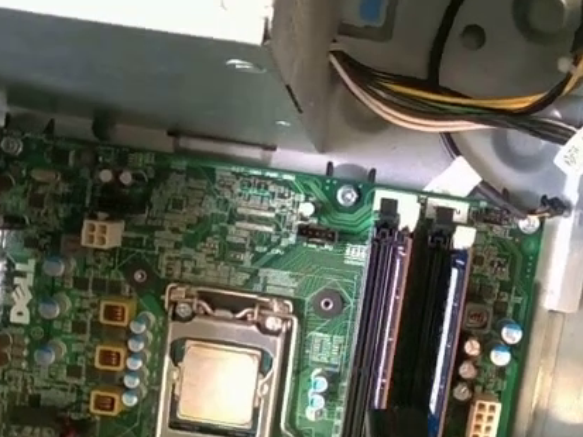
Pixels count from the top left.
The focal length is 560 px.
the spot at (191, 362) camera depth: 8.7 in
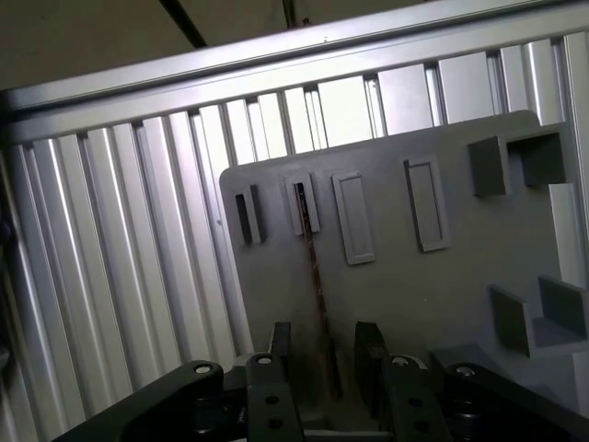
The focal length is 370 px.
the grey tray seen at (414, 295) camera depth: 9.3 in
